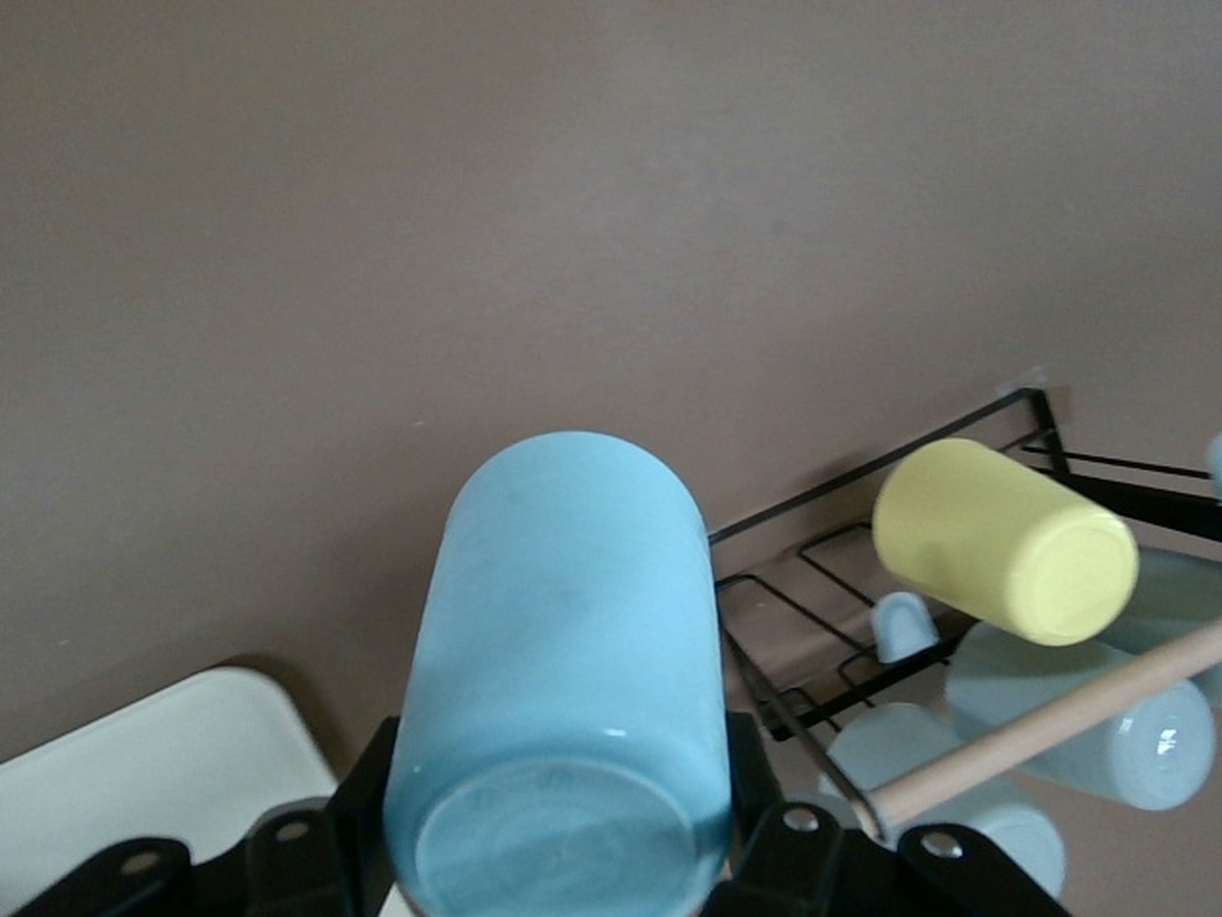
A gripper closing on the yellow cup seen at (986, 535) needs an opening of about 2.4 inches.
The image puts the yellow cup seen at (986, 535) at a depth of 11.3 inches.
